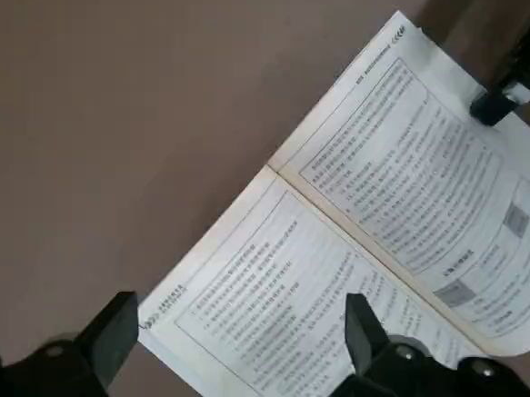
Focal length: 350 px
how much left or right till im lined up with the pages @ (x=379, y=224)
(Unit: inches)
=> 3.6 inches right.
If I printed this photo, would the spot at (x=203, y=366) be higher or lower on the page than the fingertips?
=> Lower.
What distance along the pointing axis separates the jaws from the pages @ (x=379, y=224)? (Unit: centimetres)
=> 10.4 centimetres.
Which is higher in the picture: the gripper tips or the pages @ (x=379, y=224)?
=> The pages @ (x=379, y=224).
